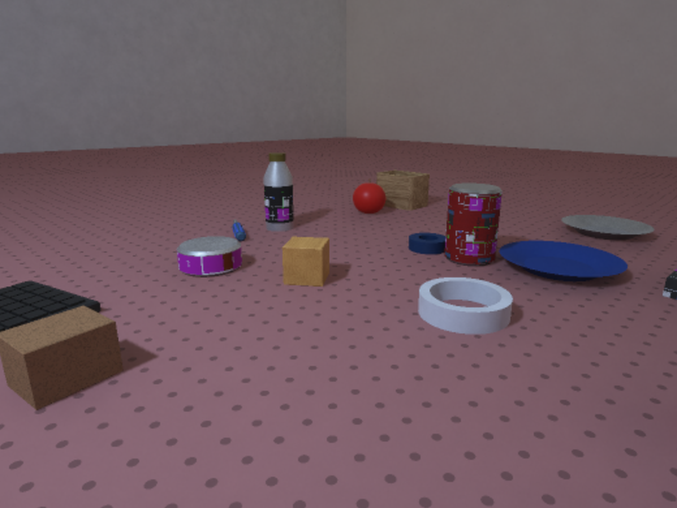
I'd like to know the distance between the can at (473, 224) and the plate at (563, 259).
The 3D distance between the can at (473, 224) and the plate at (563, 259) comes to 6.2 inches.
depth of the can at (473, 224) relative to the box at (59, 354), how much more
The can at (473, 224) is farther from the camera than the box at (59, 354) by 10.9 inches.
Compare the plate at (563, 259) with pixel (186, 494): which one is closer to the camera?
Comparing the plate at (563, 259) and pixel (186, 494), the smaller distance from the camera belongs to pixel (186, 494).
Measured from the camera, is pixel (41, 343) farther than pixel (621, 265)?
No
